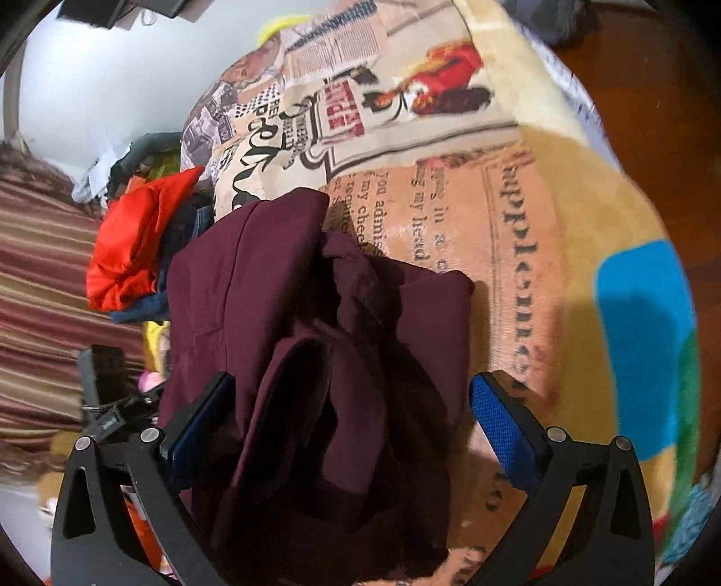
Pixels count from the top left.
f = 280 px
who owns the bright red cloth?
can't tell from a photo

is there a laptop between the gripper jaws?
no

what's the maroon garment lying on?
a newspaper-print cover

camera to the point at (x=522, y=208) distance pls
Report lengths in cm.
11.2 cm

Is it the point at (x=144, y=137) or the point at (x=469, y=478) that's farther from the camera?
the point at (x=144, y=137)

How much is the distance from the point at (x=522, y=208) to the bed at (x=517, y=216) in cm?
0.6 cm

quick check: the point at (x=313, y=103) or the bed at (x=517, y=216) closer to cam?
the bed at (x=517, y=216)

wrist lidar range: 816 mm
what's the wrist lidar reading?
816 mm

